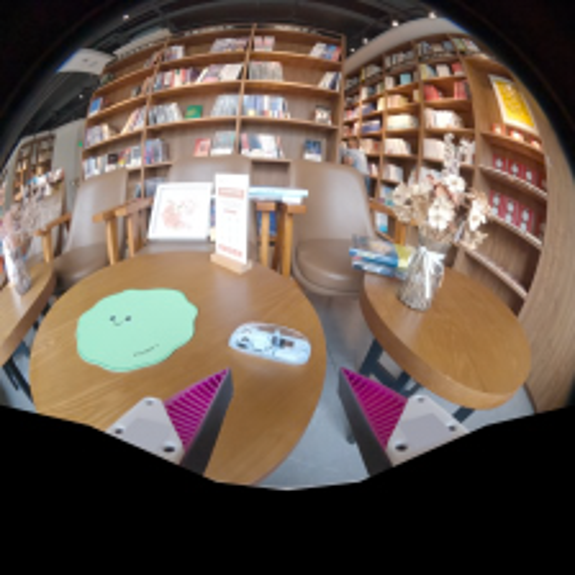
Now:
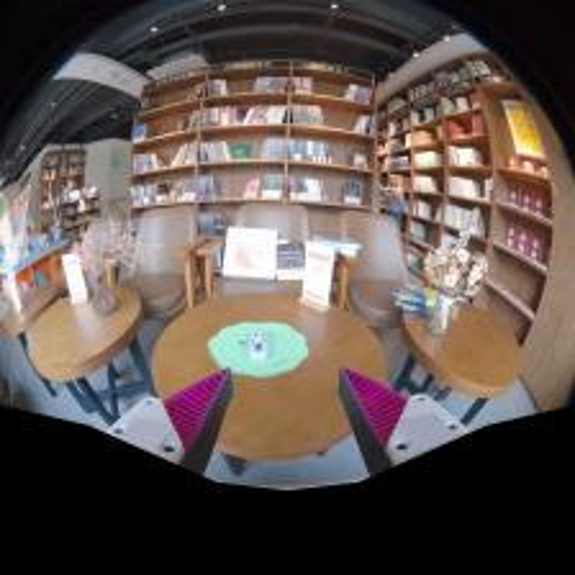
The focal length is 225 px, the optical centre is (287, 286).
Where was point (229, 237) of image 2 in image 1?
[158, 195]
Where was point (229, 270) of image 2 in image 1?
[156, 233]
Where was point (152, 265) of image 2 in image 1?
[87, 237]
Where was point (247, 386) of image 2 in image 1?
[91, 384]
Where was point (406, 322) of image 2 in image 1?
[369, 288]
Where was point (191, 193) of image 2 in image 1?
[138, 159]
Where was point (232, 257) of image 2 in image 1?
[160, 218]
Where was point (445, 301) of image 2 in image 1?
[428, 256]
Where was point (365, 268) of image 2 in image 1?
[320, 225]
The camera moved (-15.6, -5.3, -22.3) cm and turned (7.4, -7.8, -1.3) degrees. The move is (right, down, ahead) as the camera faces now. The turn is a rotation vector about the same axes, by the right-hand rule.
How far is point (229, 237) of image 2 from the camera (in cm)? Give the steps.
In image 1: (158, 195)
Lens distortion: too large to triangulate
Depth by eye ≈ 125.7 cm
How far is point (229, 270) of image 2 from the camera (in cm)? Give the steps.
In image 1: (156, 233)
Lens distortion: too large to triangulate
Depth by eye ≈ 123.0 cm
